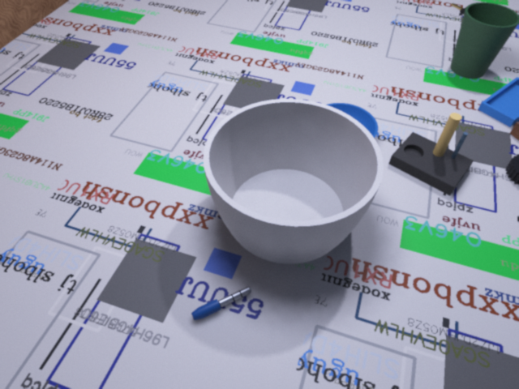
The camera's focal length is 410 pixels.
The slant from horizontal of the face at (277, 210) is 0 degrees.
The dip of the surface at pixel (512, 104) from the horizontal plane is 0 degrees.
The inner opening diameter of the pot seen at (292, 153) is 0.146 m.
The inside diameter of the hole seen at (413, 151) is 0.022 m.
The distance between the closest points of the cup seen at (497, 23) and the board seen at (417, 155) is 0.168 m.
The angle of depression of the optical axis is 50 degrees.
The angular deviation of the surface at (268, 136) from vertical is 11 degrees.
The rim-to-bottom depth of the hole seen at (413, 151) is 0.006 m.
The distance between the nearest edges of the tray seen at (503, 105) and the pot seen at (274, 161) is 0.235 m.
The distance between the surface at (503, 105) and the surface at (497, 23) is 0.120 m.
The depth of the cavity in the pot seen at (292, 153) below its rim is 0.079 m.
